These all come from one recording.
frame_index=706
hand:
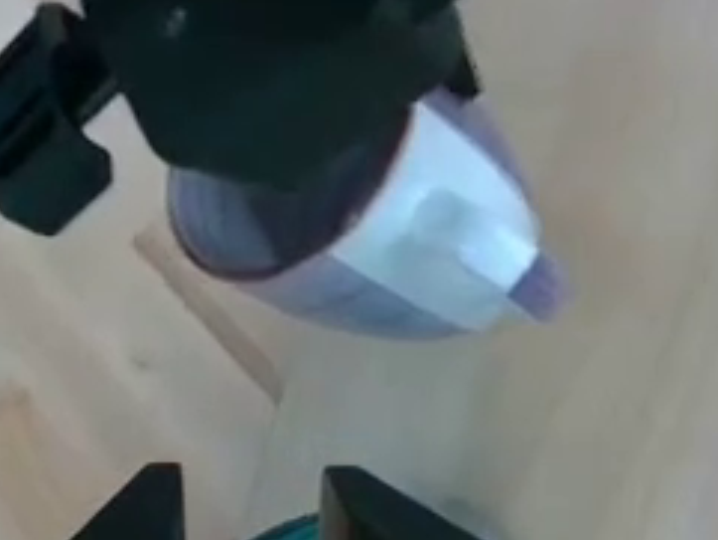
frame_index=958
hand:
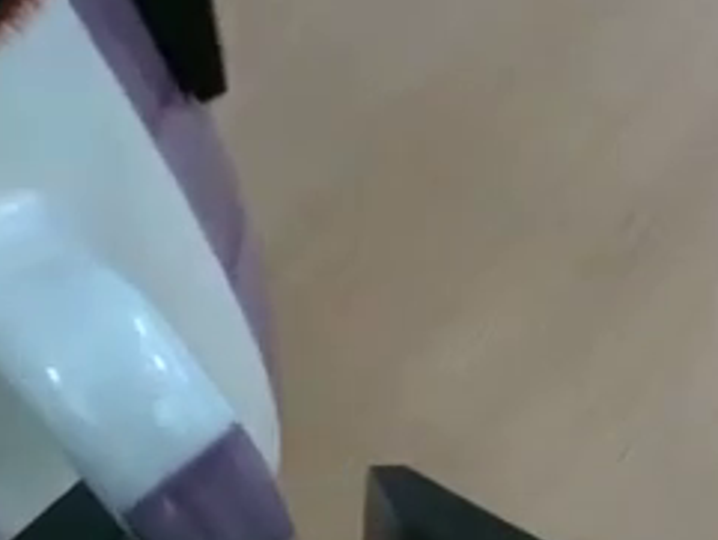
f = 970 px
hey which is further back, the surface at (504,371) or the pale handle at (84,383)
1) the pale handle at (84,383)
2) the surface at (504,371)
2
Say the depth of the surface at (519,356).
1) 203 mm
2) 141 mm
1
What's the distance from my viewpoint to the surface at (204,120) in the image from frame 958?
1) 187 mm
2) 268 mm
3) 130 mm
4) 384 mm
3
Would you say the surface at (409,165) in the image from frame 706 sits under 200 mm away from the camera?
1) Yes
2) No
2
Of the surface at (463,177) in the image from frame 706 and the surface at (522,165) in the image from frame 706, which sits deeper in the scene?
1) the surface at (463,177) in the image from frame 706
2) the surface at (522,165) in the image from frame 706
2
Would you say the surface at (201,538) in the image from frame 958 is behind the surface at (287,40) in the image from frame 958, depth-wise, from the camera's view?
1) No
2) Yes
1
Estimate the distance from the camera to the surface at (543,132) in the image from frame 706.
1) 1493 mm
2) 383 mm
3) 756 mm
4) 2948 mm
2
